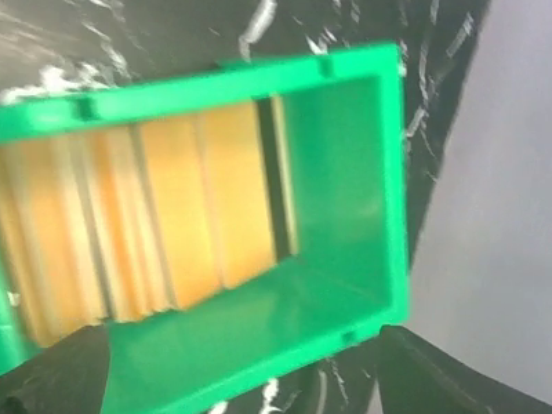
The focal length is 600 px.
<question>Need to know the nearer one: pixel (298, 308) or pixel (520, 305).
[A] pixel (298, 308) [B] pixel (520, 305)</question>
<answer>[A]</answer>
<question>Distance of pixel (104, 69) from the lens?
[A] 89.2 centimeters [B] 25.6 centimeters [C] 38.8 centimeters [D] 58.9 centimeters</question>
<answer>[B]</answer>
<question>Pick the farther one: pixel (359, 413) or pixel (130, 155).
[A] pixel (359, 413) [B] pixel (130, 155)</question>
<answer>[A]</answer>
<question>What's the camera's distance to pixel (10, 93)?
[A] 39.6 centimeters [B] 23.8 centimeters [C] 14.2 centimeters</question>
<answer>[B]</answer>
